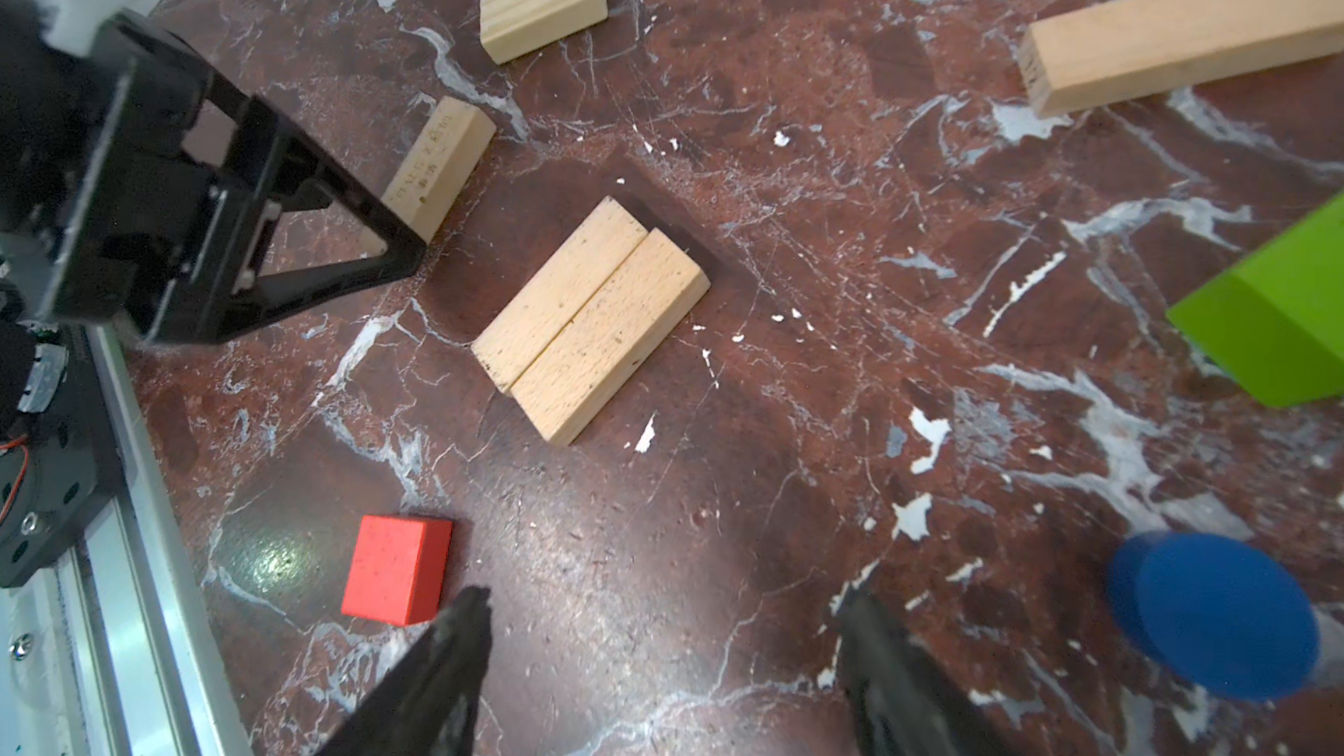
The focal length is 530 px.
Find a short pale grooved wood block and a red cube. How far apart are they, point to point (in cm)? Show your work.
Short pale grooved wood block: at (608, 235), depth ≈ 19.3 cm
Red cube: at (395, 578), depth ≈ 17.8 cm
Offset in the image plane ≈ 13.1 cm
Depth offset = 19.3 − 17.8 = 1.5 cm
Straight-line distance = √(offset in the image plane² + depth offset²) = √(13.1² + 1.5²) = 13.2 cm
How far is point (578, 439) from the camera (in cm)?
18.8
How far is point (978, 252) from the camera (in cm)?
16.4
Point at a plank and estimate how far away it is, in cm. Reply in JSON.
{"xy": [1277, 11], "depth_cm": 14.4}
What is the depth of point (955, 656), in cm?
13.7
